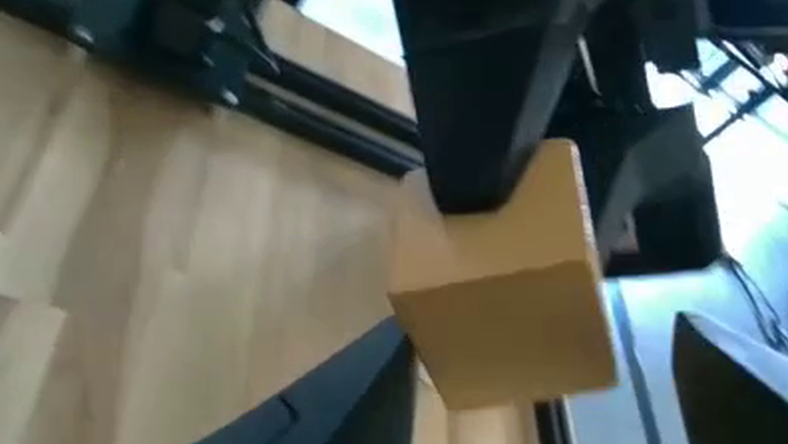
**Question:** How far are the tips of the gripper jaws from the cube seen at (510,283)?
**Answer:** I estimate 19 mm.

